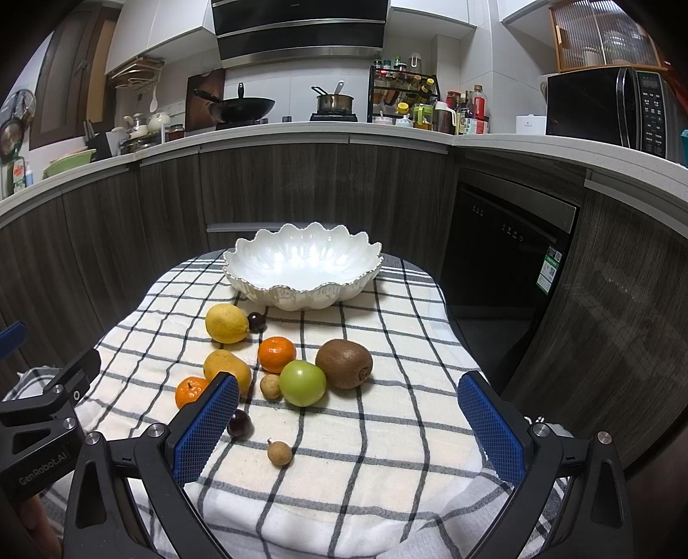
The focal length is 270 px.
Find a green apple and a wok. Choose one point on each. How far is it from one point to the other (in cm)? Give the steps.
Green apple: pixel (302, 383), depth ≈ 24.6 cm
Wok: pixel (241, 108), depth ≈ 87.6 cm
Gap across the image ≈ 100.1 cm
Depth gap = 87.6 - 24.6 = 63.0 cm
Total distance = sqrt(gap across the image^2 + depth gap^2) = sqrt(100.1^2 + 63.0^2) = 118.3 cm
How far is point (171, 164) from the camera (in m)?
0.821
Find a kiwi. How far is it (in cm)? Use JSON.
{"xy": [345, 363], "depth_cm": 26.6}
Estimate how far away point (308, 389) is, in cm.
24.5
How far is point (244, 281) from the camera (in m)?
0.352
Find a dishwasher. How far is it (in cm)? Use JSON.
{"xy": [508, 241], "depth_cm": 54.5}
